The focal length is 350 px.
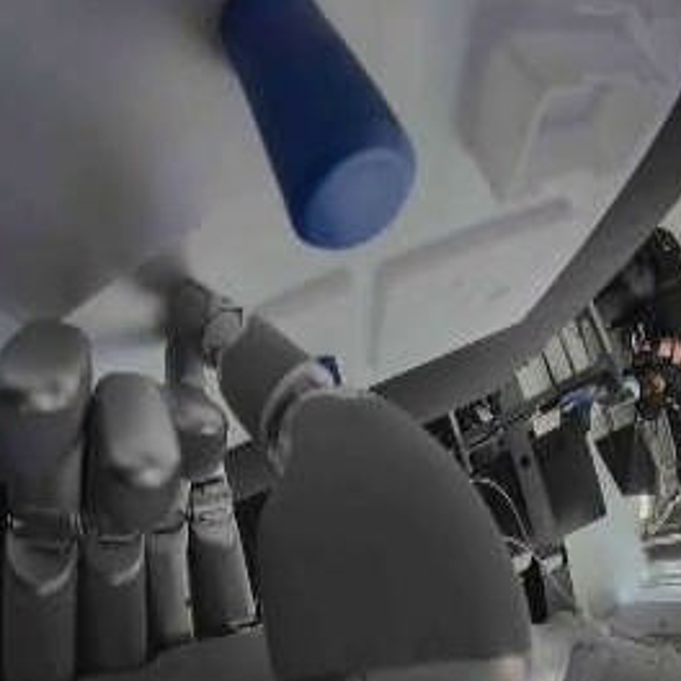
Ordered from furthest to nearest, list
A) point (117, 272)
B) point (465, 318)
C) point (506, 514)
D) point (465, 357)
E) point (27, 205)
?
point (506, 514) > point (465, 357) > point (465, 318) > point (117, 272) > point (27, 205)

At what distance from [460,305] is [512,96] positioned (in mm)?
133

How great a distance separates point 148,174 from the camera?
0.249ft

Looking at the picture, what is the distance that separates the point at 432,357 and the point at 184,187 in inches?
9.92

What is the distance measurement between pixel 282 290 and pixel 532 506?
1.263 metres

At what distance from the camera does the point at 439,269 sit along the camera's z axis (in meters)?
0.166

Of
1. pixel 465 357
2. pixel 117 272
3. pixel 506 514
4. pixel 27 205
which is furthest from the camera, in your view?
pixel 506 514

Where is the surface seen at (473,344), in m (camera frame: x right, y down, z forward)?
(0.132, 0.000, 0.343)

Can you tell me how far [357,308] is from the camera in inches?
6.84

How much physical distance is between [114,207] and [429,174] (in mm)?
101

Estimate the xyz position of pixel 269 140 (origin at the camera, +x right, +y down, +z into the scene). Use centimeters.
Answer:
(-0.8, -2.1, 4.3)

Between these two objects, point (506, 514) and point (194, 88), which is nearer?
point (194, 88)

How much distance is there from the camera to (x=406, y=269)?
16.1 centimetres

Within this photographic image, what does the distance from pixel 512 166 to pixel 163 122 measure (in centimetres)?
9.5

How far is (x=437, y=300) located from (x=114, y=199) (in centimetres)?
16.4

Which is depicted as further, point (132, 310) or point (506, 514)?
point (506, 514)

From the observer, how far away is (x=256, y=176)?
9.4cm

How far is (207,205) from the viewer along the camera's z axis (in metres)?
0.093

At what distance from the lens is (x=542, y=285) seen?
26.2 centimetres

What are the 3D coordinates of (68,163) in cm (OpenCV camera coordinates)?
(-5.8, -3.6, 6.1)

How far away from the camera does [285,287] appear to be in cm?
14.4

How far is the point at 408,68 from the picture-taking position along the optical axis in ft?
0.281
